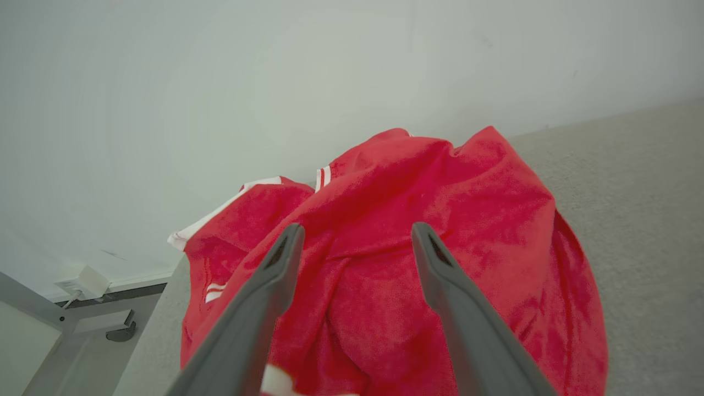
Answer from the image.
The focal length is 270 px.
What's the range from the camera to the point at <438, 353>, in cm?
13.4 centimetres.

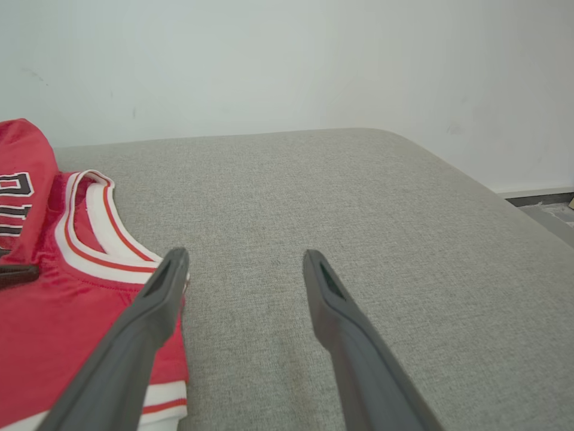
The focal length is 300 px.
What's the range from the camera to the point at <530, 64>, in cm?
71.5 centimetres.

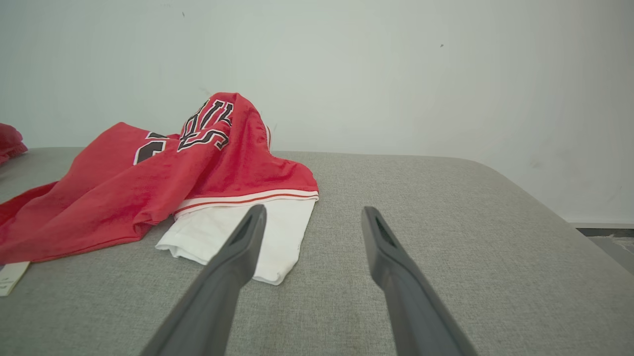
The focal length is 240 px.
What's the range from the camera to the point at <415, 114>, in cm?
59.8 centimetres.

